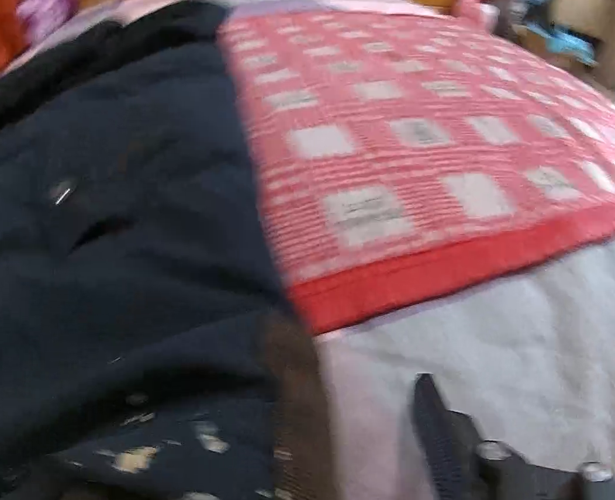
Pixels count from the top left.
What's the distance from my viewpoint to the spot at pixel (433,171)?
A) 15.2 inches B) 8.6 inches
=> B
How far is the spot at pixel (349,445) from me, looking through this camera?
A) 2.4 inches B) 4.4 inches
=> B
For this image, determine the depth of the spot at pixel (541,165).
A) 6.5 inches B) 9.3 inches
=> B
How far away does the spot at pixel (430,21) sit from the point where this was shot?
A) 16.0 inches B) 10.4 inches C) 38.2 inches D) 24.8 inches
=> D
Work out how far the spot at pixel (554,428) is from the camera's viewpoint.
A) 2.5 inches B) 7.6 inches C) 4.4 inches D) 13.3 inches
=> C
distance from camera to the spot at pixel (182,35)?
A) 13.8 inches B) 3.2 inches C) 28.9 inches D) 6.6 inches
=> A
